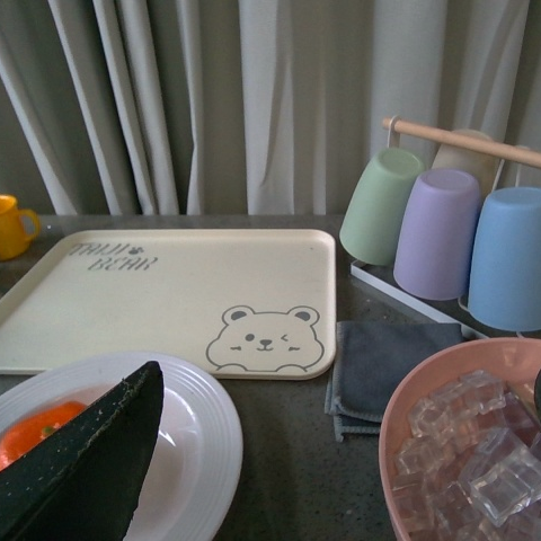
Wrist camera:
Operator: How much farther forward along the gripper's axis is the pink bowl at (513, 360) than the fingertips, in metres? Number only.
Robot: 0.160
Operator: how far left or right do the fingers have to go to be in line with the pink bowl
I need it in metres. Number only. Count right as positive.
Robot: 0.128
